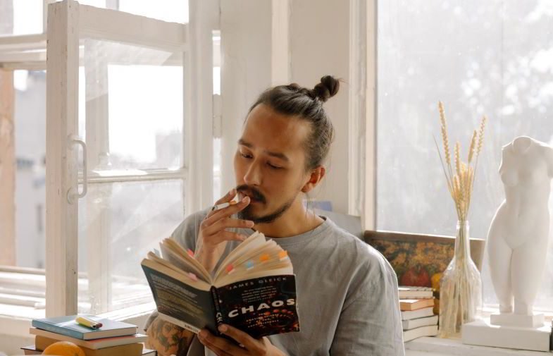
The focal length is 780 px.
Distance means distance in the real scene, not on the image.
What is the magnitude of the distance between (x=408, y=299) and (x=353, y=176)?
0.57m

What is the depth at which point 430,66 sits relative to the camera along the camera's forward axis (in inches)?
116

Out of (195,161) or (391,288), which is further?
(195,161)

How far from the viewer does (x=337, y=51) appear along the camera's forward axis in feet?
9.67

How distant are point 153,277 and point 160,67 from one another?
1357 mm

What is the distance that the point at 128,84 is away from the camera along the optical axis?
2.66 metres

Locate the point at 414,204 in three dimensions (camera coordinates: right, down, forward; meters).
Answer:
(0.53, 0.10, 2.97)

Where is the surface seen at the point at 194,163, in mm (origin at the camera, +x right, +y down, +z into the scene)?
(-312, -53, 2938)

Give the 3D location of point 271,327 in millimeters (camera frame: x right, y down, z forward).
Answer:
(-10, 298, 1549)

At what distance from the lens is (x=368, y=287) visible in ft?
6.23

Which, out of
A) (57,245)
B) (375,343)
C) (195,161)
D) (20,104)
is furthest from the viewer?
(20,104)

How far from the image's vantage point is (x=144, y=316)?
2.67m

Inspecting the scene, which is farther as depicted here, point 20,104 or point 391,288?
point 20,104

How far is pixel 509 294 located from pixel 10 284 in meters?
2.09

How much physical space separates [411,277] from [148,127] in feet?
3.56

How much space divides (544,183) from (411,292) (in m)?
0.57

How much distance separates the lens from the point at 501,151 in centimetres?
282

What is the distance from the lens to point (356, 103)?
298 cm

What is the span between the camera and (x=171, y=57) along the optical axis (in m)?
2.84

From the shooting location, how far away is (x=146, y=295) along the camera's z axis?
2.76 meters

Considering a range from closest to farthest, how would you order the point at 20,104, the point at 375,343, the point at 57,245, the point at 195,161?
the point at 375,343, the point at 57,245, the point at 195,161, the point at 20,104

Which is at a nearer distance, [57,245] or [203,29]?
[57,245]

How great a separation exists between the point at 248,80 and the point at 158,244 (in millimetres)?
732
